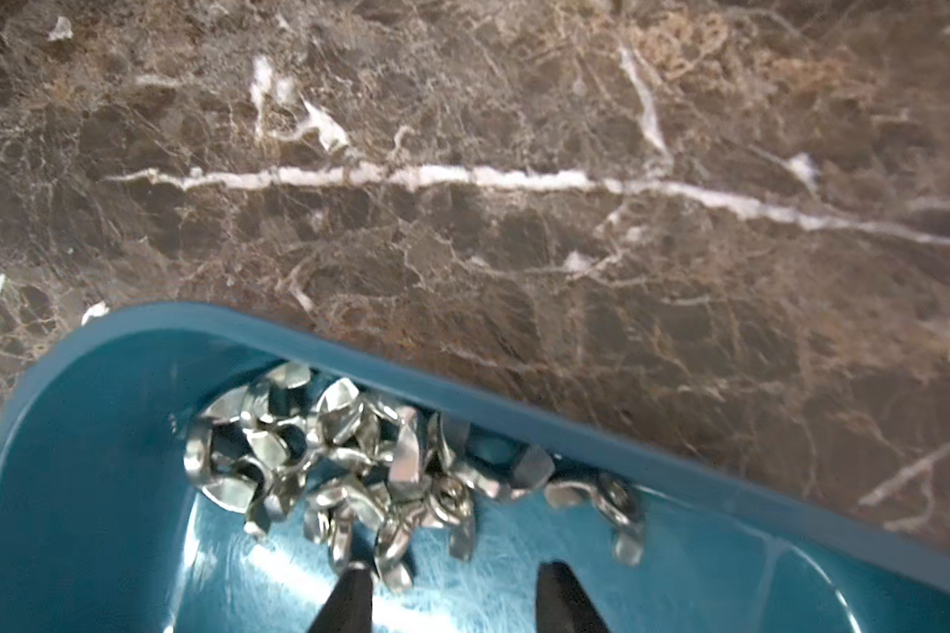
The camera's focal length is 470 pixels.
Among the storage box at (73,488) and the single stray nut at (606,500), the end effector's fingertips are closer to the single stray nut.
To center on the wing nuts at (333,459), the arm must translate left.
